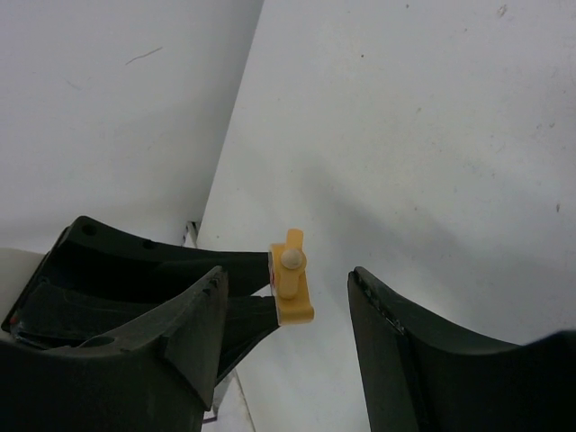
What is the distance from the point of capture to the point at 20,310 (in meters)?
0.159

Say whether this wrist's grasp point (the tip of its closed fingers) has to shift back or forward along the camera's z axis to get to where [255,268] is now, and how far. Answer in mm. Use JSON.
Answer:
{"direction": "forward", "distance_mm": 61}

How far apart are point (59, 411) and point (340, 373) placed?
13.04 inches

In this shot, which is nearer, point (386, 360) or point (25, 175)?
point (386, 360)

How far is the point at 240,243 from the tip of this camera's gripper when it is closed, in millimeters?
447

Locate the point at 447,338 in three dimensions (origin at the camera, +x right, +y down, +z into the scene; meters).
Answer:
(0.033, 0.026, 0.075)

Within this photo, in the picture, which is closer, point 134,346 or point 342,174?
point 134,346

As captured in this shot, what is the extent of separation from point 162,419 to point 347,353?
290 mm

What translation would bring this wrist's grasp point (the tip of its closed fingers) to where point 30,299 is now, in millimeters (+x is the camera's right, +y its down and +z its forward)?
(-116, 13, 9)

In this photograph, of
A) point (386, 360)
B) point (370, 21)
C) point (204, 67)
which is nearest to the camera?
point (386, 360)

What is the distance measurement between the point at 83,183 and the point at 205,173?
259mm

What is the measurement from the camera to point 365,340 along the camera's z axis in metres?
0.117

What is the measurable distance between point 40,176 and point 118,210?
0.163 m

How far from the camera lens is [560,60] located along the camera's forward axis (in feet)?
0.674

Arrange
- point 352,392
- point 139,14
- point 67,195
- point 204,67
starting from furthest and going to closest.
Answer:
1. point 67,195
2. point 204,67
3. point 139,14
4. point 352,392

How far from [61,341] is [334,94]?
0.346 meters

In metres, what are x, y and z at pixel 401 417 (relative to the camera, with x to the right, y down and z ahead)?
(0.025, 0.046, 0.080)

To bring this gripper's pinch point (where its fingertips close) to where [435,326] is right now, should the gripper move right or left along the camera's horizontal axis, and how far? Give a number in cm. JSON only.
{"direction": "right", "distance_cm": 3.6}

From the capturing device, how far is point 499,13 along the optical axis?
239 millimetres

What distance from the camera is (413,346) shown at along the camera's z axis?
2.85 inches

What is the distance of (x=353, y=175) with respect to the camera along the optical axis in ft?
1.171

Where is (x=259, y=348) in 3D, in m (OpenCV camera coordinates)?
(-0.046, 0.183, 0.496)

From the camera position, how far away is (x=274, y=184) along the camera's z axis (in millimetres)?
502

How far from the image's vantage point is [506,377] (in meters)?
0.046

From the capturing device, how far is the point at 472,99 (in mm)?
251

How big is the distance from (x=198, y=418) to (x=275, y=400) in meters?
0.381

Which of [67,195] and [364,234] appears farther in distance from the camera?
[67,195]
